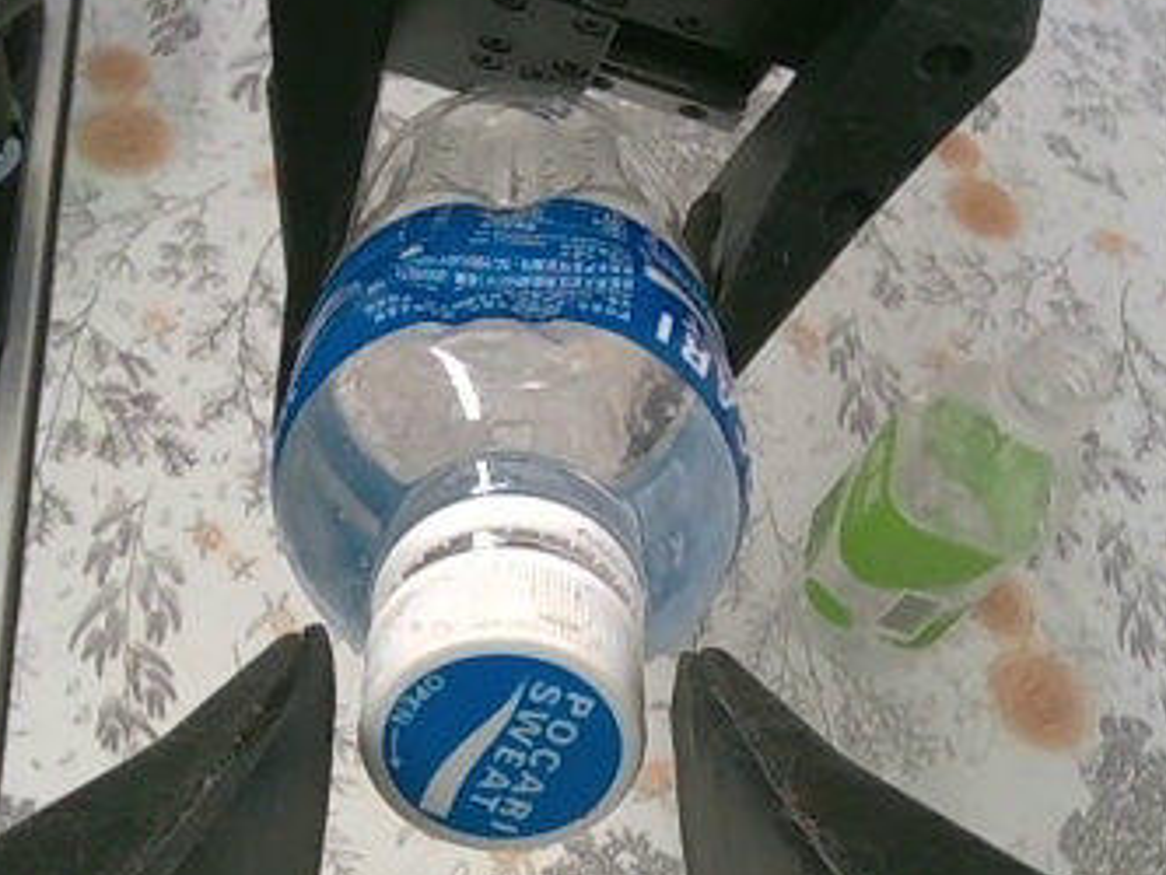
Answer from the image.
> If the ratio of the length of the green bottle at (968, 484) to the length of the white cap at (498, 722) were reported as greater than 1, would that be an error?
no
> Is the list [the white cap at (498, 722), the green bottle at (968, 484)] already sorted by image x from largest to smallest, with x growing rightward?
no
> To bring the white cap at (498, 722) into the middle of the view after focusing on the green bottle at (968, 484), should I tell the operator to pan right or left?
left
